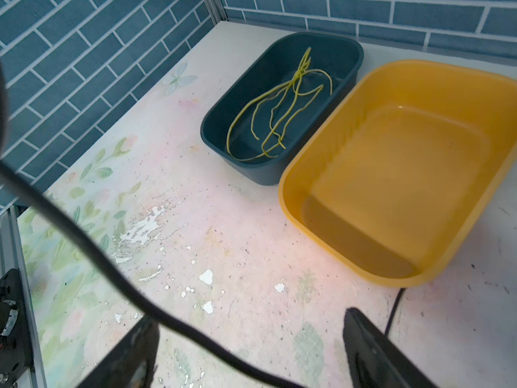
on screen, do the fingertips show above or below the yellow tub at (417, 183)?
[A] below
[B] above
A
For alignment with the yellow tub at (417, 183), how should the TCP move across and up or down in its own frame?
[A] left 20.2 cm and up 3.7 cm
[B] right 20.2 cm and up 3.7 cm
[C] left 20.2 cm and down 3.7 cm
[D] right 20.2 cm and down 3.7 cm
D
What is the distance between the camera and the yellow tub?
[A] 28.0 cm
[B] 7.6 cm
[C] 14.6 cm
A
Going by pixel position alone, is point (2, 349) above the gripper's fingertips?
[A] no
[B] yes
A
